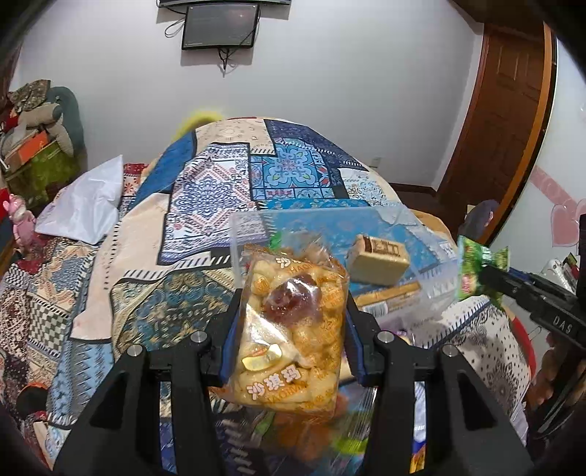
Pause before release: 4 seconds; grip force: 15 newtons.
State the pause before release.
The pause before release is 4 seconds.
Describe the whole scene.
A black gripper holds a clear packet of golden-brown food over a bed with a patchwork cover. Behind the packet is a clear plastic bin with several items in it, and a second black gripper at the right holds a small green packet. A dark screen hangs on the pale wall at the back, and there is a brown door on the right.
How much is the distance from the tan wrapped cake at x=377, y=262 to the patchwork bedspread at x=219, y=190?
34.4 cm.
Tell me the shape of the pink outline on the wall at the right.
It is heart-shaped.
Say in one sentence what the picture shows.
The picture shows two black grippers holding packets over a bed with a patchwork cover and a clear plastic bin on it.
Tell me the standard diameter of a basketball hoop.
A standard basketball hoop is 18 inches, or about 46 centimetres, in diameter.
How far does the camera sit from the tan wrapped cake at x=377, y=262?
25.1 cm.
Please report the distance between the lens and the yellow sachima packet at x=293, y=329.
8.2 cm.
